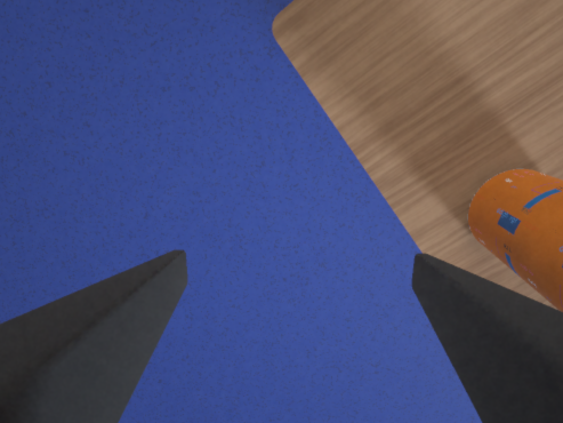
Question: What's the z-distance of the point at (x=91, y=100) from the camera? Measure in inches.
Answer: About 10.0 inches.

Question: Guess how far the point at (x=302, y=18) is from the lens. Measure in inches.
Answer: It's 8.9 inches away.

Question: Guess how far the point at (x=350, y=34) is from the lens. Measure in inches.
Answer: 8.9 inches.

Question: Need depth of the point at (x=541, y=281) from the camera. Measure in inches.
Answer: It's roughly 6.9 inches from the lens.

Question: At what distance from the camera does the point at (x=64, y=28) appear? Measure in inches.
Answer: I'd estimate 9.4 inches.

